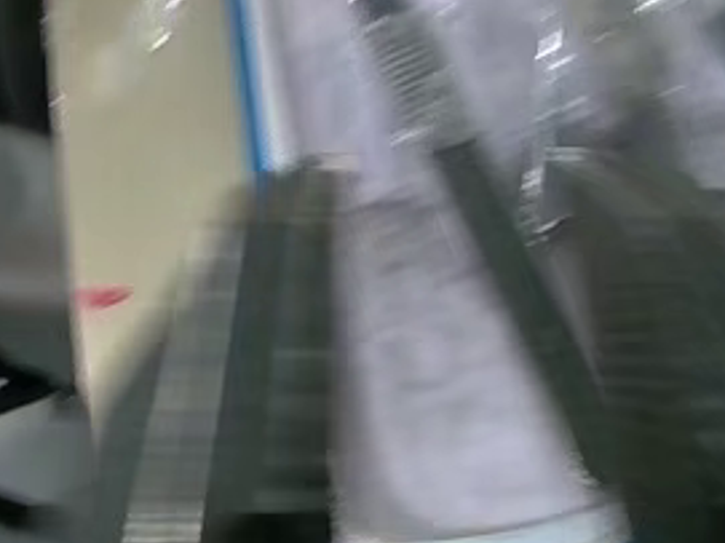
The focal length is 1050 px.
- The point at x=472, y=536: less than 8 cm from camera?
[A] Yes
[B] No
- B
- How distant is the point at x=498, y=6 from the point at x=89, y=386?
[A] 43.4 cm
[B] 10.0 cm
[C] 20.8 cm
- B
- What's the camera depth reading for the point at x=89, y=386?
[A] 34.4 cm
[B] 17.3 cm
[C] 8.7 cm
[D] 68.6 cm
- B
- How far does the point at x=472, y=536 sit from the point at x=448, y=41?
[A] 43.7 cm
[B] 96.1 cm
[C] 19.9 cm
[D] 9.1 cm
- D
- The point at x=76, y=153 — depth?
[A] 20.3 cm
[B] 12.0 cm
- A
